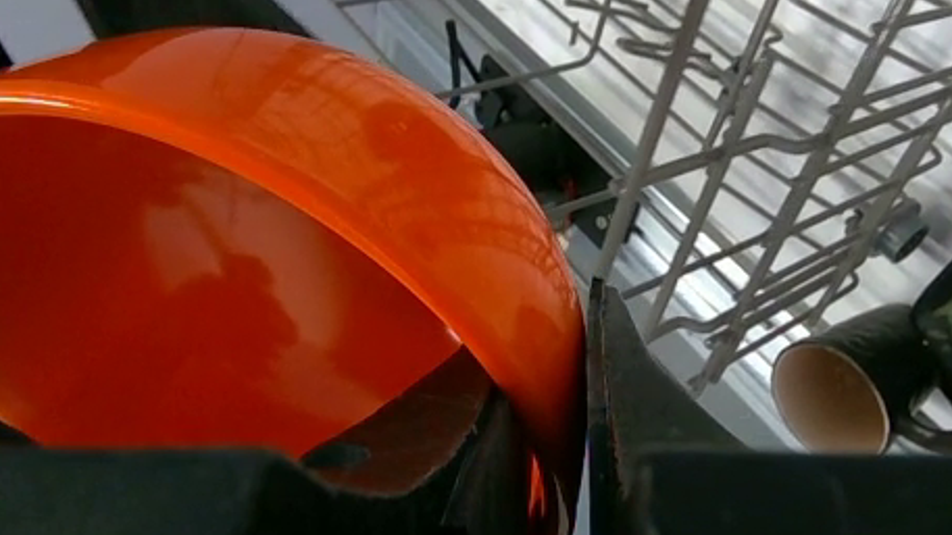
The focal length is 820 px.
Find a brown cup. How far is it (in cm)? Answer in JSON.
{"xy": [853, 386], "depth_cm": 42.7}
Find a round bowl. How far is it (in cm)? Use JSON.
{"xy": [190, 236], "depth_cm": 15.8}
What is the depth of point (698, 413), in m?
0.085
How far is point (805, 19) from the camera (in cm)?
43.6
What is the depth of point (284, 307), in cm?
16.3
